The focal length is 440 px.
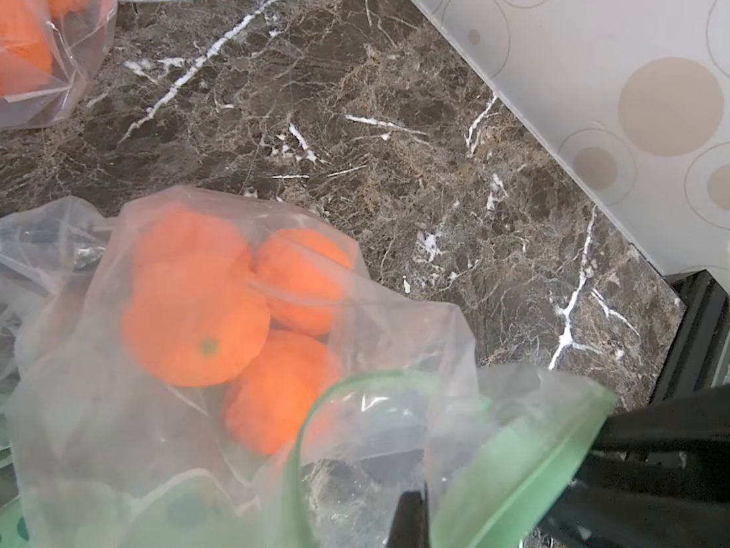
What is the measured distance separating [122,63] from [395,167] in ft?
0.775

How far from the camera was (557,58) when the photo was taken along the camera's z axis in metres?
0.493

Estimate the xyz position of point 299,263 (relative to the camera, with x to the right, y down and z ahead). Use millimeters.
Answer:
(-43, -7, 313)

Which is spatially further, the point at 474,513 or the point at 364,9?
the point at 364,9

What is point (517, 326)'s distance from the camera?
15.98 inches

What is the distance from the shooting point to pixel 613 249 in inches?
18.61

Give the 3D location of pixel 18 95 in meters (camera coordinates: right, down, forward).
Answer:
(-0.207, -0.102, 0.300)

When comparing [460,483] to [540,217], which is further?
[540,217]

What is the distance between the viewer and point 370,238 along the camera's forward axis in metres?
0.395

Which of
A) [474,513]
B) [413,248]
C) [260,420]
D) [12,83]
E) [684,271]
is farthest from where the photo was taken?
[684,271]

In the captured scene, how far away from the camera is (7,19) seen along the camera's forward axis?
29.6 cm

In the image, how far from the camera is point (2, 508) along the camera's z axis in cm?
25.5

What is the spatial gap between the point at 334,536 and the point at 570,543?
200 millimetres

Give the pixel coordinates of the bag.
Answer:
[395,348]

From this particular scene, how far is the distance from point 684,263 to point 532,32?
1.106ft

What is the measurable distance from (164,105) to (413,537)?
1.277 ft

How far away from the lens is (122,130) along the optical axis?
0.369m

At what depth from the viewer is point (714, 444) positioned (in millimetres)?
125
